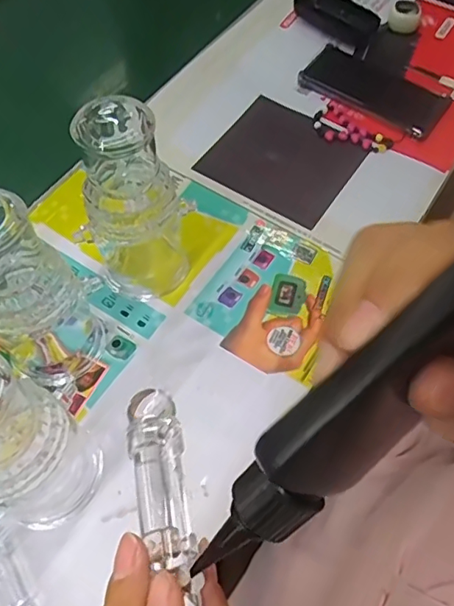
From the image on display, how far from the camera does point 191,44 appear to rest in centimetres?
75.2

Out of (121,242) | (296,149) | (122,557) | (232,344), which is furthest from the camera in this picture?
(296,149)

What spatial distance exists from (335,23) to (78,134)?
1.479ft

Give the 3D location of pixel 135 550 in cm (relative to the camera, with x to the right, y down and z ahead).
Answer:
(-3.2, 8.6, 18.4)

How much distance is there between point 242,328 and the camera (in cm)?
47.1

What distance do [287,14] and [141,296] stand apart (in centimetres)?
44.1

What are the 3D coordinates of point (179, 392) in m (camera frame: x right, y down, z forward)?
(-0.040, 0.075, 0.440)

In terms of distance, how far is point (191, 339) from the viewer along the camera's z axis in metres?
0.47

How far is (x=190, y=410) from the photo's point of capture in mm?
429

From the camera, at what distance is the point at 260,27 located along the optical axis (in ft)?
2.28

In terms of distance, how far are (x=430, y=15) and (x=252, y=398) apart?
579mm

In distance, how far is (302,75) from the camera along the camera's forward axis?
2.029ft

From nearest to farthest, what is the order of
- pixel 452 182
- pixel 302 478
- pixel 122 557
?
pixel 302 478, pixel 122 557, pixel 452 182

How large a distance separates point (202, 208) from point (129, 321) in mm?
146

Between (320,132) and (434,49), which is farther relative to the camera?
(434,49)

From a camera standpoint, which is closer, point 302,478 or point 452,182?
point 302,478

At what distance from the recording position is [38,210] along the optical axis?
1.750ft

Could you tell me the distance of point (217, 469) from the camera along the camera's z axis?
1.336ft

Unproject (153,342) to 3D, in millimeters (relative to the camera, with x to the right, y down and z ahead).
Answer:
(-65, 34, 466)

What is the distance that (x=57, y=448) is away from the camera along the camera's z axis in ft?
1.06

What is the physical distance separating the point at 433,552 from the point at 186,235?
35.8 centimetres

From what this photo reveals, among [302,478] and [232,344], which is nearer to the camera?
[302,478]

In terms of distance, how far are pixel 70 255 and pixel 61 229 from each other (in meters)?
0.03
